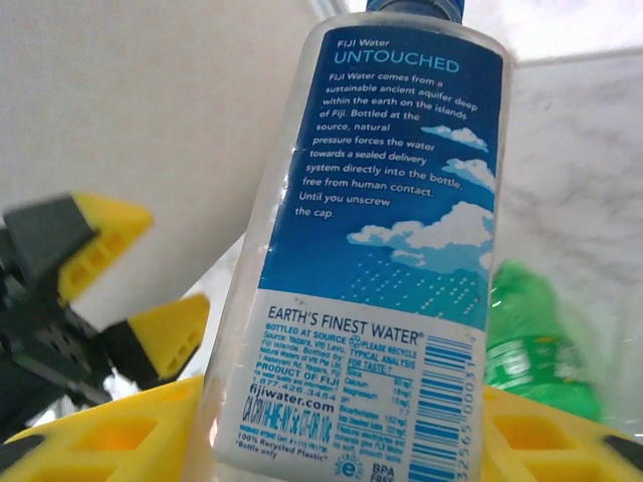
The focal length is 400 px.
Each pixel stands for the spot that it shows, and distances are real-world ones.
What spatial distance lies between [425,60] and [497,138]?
0.80 inches

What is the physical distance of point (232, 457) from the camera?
0.060 metres

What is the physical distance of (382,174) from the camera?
0.070 m

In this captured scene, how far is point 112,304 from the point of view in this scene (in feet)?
2.023

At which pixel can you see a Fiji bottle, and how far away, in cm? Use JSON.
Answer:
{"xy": [372, 252], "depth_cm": 6.6}

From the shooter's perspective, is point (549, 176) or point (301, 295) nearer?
point (301, 295)

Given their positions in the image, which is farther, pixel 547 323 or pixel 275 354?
pixel 547 323

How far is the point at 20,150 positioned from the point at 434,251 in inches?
23.95

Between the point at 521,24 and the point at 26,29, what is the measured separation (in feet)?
2.044

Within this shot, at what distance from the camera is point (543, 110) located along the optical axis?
0.457 m

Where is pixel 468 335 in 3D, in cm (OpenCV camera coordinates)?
(2.4, 1.5, 6.4)

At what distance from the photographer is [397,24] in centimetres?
7.9

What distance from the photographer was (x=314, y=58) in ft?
0.270

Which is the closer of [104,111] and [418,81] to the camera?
[418,81]

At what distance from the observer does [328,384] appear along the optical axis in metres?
0.061

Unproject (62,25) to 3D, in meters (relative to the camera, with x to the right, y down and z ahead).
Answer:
(-0.329, -0.279, 0.499)

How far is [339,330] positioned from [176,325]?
10.20 inches

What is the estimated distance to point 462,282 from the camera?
66 millimetres
